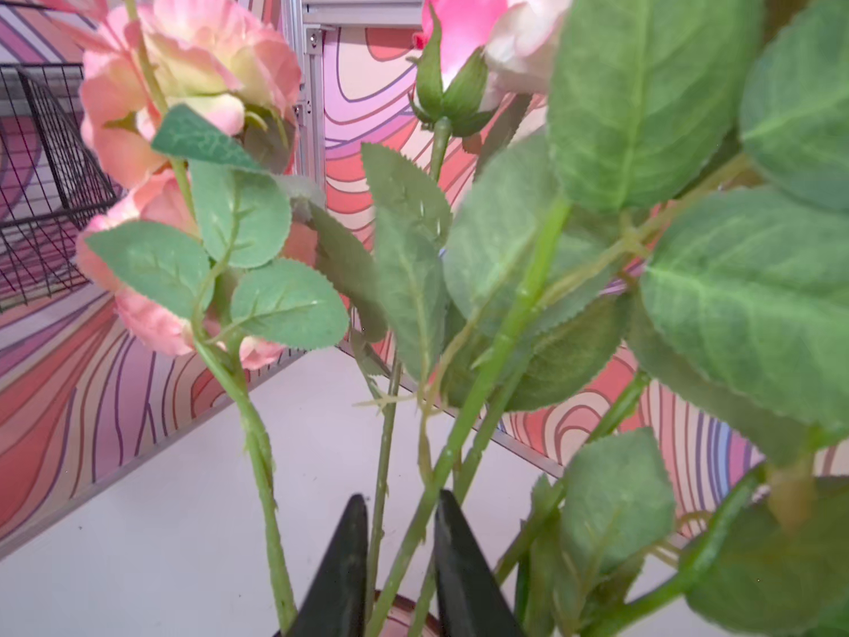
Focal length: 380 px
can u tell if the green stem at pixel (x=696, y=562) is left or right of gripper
right
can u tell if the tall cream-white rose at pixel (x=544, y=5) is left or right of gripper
right
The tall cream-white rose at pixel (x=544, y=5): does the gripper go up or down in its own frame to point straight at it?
up
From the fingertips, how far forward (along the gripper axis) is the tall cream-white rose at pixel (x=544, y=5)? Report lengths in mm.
85
